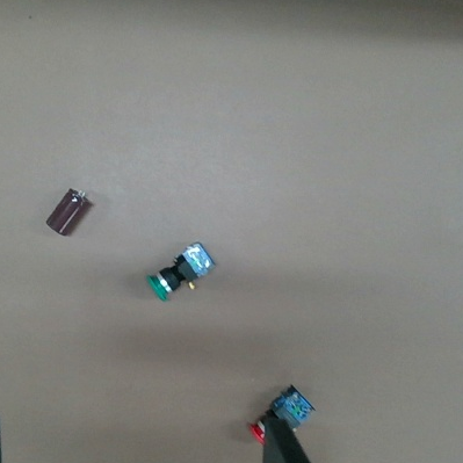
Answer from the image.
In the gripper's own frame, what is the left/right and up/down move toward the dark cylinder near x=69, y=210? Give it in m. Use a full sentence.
The in-plane displacement from the gripper axis to the dark cylinder near x=69, y=210 amounts to 0.099 m to the left and 0.080 m up.
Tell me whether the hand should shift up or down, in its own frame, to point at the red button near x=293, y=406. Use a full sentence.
In the tool frame, the vertical direction toward the red button near x=293, y=406 is down.
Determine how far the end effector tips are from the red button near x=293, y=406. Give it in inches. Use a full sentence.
The separation between the fingertips and the red button near x=293, y=406 measures 16.9 in.
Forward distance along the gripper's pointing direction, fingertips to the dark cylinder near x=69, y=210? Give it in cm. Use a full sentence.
Along the gripper's pointing direction, the dark cylinder near x=69, y=210 lies ahead of the fingertips by 37.8 cm.
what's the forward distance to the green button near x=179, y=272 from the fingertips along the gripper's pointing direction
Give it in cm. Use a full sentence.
Moving straight along its axis, the tool tip reaches the level of the green button near x=179, y=272 after 37.1 cm.
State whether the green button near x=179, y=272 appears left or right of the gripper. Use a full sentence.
To reach the green button near x=179, y=272, the hand has to go right.
